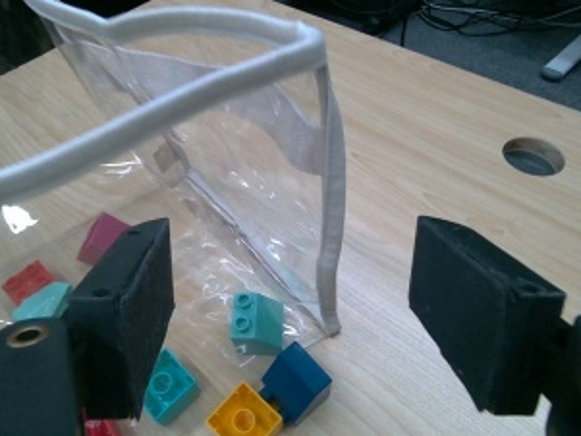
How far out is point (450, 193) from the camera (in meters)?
0.361

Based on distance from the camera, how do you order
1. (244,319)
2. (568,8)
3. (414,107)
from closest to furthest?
(244,319)
(414,107)
(568,8)

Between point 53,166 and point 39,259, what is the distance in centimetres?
27.2

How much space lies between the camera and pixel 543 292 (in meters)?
0.070

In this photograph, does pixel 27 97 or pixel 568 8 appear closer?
pixel 27 97

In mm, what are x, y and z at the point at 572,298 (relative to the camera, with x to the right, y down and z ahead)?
(191, 55, 301)

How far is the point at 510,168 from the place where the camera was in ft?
1.234

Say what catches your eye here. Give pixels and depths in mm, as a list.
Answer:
- blue brick [296,381]: 240 mm
- yellow brick [244,419]: 239 mm
- teal brick [257,323]: 262 mm

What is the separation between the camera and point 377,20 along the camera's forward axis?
1636 millimetres

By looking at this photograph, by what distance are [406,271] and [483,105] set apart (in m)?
0.217

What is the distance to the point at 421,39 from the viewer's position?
1.642m

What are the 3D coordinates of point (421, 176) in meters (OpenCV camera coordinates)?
(0.113, -0.036, 0.373)

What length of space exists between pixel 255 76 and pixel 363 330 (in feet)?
0.689

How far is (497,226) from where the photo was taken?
339 mm

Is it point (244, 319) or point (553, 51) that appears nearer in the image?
point (244, 319)

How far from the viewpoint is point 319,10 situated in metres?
1.666

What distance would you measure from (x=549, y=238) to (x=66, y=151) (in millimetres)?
341

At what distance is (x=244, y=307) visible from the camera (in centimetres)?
26.5
